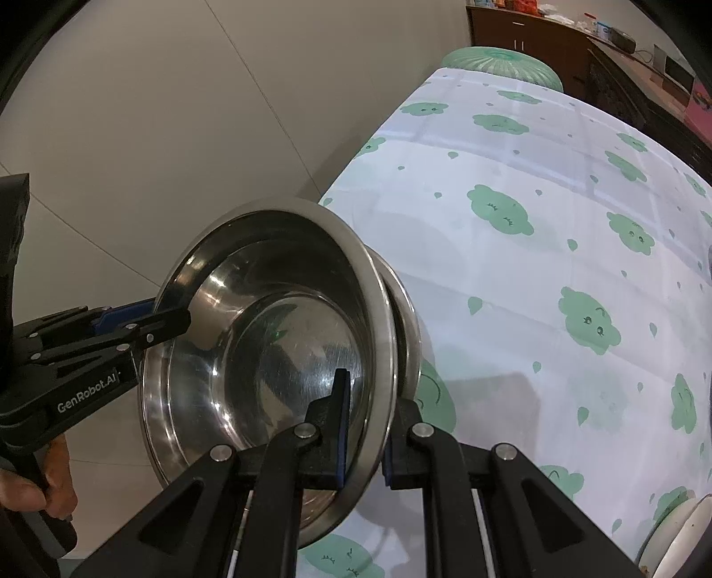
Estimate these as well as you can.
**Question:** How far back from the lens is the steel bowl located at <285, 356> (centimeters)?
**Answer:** About 16.2 centimeters.

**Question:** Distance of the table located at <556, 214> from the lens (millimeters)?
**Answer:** About 193 millimeters.

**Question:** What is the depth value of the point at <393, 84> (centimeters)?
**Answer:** About 70.3 centimeters.

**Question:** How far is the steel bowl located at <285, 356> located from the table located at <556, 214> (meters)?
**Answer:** About 0.257 meters.

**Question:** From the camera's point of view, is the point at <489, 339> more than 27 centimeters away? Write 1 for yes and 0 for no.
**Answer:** 0

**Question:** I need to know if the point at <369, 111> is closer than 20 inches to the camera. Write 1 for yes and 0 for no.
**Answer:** 0

